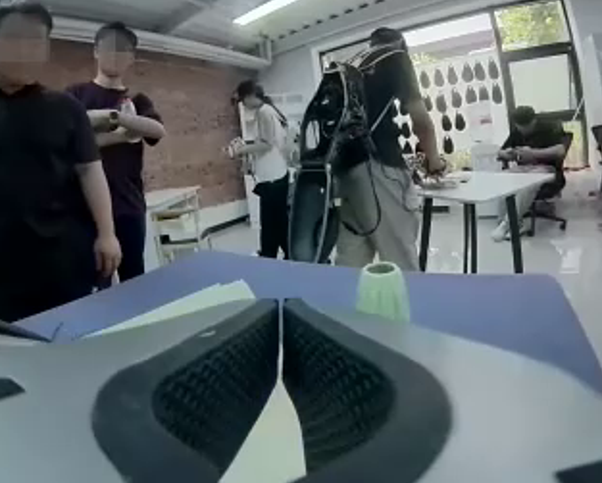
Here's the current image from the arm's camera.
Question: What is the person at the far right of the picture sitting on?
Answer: They are sitting on an office chair.

Question: Tell me how far it is between the point at (433, 291) and the green vase at (381, 289).
Answer: 23.0 cm

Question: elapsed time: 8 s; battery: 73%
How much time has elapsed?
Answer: 8 seconds

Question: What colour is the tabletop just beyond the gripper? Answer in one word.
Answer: Blue

Question: Please tell me whether the point at (433, 291) or the point at (304, 239) is farther from the camera.
Answer: the point at (304, 239)

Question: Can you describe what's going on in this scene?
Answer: Several people are spread around a bright room with a brick wall and large windows, some standing and one sitting in a chair. One person with bulky equipment on their back is leaning over a white table. In the foreground, a gripper with dark textured fingers is over a table.

Question: For the point at (162, 12) and the green vase at (381, 289), how much farther from the camera is the first?
Answer: 230.5 cm

Question: Between the point at (70, 66) and the point at (152, 99), how much farther out is the latter?
Answer: 98.7 cm

